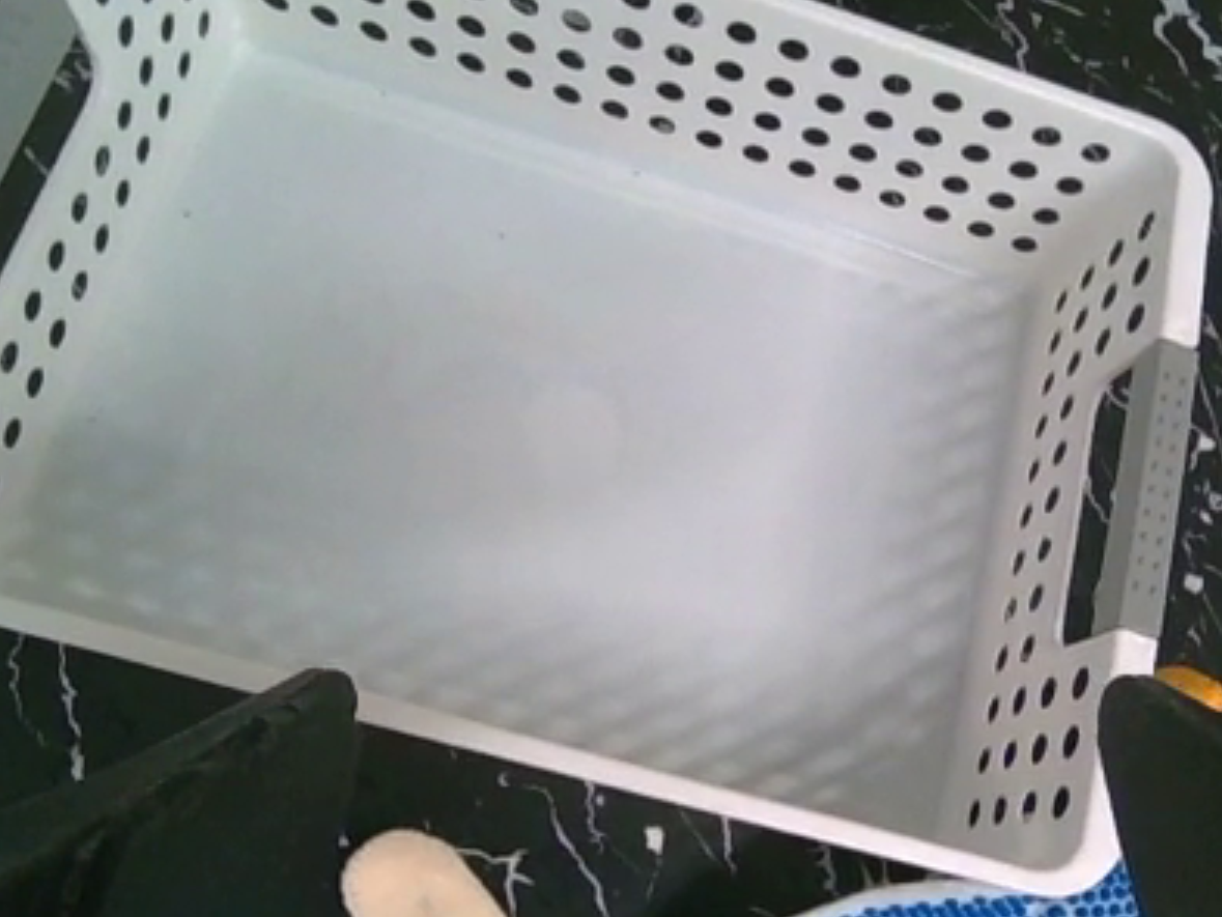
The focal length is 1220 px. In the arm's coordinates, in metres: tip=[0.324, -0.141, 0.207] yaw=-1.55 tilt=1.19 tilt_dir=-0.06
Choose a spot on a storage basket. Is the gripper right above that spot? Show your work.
Storage basket: pixel (694, 79)
Going straight down, the gripper lands at: (619, 799)
Gap right in the image ~ 0.017 m
Gap up in the image ~ 0.206 m
Image right, in the arm's axes = (cos(yaw), sin(yaw)) = (cos(-1.55), sin(-1.55)) = (0.021, -1.000)
Image up, in the arm's axes = (-sin(yaw), cos(yaw)) = (1.000, 0.021)
Move = gap right * image right + gap up * image up = 0.017 * (0.021, -1.000) + 0.206 * (1.000, 0.021) = (0.206, -0.013) m
New position = tip + move = (0.324, -0.141) + (0.206, -0.013) = (0.530, -0.154) m
Length of the move = sqrt(0.206**2 + (-0.013)**2) = 0.206 m
Lined up (within 0.02 m)? 0.206 >= 0.02, so no
